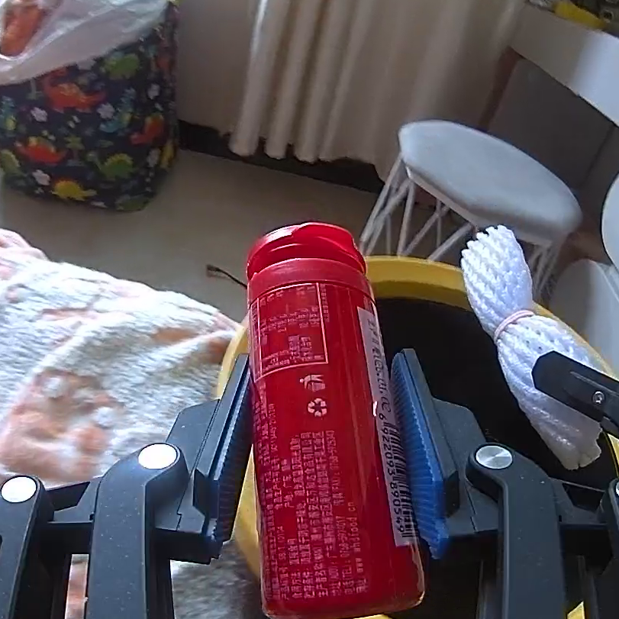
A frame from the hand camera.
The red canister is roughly 2.9 cm across.
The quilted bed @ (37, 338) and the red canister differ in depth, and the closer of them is the red canister.
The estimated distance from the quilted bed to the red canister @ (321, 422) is 20.2 cm.
